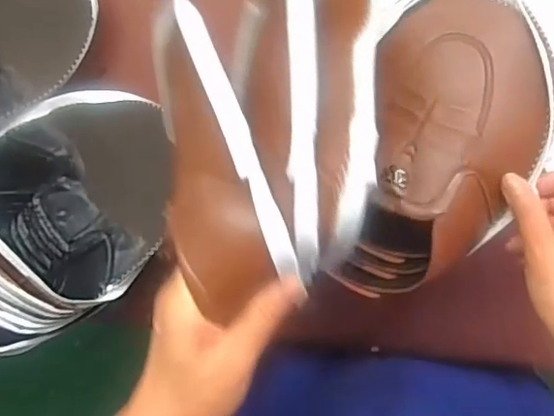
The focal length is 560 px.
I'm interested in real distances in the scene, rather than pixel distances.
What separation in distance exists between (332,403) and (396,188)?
0.679ft

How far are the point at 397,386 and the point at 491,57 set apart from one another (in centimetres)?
29.2

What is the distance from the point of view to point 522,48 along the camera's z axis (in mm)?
398

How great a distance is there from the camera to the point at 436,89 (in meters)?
0.427

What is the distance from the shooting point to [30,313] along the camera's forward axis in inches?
21.96

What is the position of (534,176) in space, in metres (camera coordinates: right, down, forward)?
(0.194, -0.026, 0.421)

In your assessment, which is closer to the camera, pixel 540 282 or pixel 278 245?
pixel 278 245

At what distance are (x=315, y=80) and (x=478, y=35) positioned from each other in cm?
17.1

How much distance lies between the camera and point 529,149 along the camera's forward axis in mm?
416

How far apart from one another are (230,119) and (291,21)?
72mm

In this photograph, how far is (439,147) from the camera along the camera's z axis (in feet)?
1.374

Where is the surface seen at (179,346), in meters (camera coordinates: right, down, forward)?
(-0.058, 0.080, 0.343)

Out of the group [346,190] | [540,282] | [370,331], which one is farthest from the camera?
[370,331]

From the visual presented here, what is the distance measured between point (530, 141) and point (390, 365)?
0.939ft

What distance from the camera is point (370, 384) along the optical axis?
532mm

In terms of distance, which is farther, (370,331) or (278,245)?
(370,331)

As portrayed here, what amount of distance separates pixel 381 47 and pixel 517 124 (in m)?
0.122

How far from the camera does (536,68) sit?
1.305ft

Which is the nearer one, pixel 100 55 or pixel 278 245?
pixel 278 245

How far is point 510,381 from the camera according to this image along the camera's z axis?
52.7 cm

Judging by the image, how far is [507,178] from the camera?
41.9 cm

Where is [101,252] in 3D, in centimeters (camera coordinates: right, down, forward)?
(-17.7, 4.2, 57.1)

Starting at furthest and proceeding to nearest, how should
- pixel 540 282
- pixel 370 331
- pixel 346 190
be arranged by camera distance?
pixel 370 331 → pixel 540 282 → pixel 346 190
